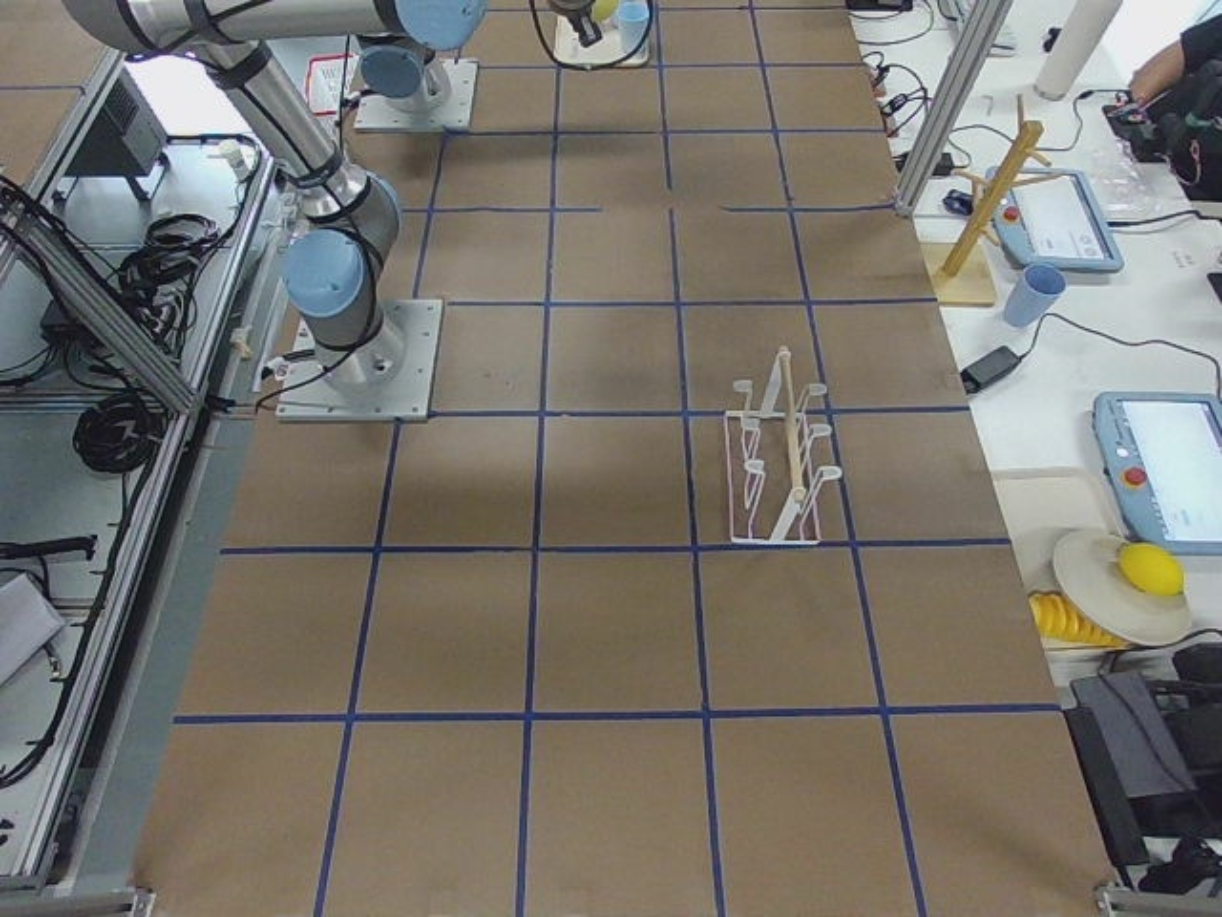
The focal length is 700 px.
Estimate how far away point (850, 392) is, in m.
1.194
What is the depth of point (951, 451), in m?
1.138
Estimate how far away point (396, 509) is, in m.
1.094
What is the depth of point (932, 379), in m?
1.207
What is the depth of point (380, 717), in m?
0.946
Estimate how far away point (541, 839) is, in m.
0.872
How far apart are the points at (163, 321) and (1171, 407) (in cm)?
245.5
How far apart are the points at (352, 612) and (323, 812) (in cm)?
25.6
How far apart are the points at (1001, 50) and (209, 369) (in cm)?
232.7
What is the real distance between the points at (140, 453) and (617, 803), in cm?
165.5
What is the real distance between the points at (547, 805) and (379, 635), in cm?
32.9
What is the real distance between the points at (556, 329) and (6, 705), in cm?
150.9
